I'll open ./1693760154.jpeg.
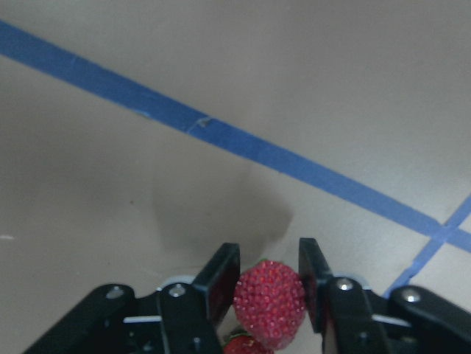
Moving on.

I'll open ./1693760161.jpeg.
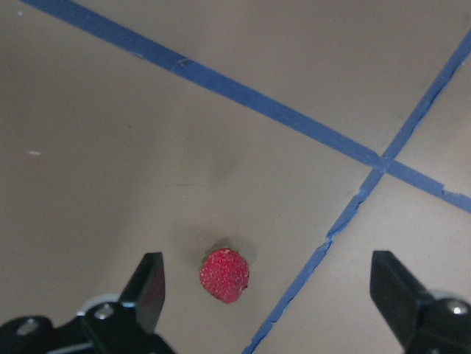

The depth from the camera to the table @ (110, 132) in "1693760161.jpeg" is 181 millimetres.
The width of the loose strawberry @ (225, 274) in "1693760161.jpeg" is 32 millimetres.
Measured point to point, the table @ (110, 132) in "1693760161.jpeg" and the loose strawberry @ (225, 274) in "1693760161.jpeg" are 105 millimetres apart.
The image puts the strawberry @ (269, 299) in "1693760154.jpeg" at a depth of 129 millimetres.
